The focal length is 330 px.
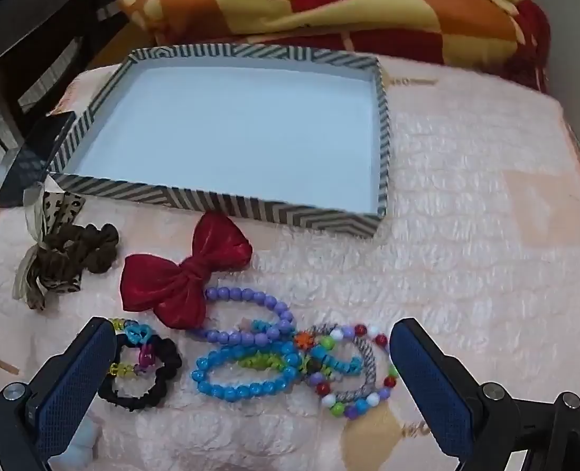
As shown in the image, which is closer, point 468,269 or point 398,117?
point 468,269

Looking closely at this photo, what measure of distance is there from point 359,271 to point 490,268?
127mm

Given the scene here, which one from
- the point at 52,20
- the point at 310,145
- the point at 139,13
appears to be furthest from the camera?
the point at 52,20

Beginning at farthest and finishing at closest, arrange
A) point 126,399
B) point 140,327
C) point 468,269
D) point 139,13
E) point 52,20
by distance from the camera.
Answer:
1. point 52,20
2. point 139,13
3. point 468,269
4. point 140,327
5. point 126,399

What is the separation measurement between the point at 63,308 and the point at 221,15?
39.4 centimetres

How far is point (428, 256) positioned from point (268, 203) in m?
0.142

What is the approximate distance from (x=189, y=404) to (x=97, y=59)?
591mm

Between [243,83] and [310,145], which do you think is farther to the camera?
[243,83]

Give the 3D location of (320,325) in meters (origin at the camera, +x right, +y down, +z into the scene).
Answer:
(0.023, 0.065, 0.229)

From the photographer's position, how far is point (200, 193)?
25.1cm

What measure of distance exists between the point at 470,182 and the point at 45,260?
41.5 cm

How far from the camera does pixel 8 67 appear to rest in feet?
1.037

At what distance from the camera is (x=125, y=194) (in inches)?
10.70

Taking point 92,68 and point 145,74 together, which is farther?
point 92,68

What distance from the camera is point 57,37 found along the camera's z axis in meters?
0.422

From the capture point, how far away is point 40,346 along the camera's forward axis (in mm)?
209

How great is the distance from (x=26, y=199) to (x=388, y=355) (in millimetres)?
348

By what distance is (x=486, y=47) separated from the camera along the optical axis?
0.340 meters

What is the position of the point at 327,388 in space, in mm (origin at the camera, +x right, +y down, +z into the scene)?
(27, 100, 197)

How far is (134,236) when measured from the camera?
26.6 centimetres

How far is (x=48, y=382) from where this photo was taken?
2.38 inches

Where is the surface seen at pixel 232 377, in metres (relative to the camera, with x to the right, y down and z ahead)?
(-0.038, 0.100, 0.211)

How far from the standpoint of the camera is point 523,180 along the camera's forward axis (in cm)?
30.6
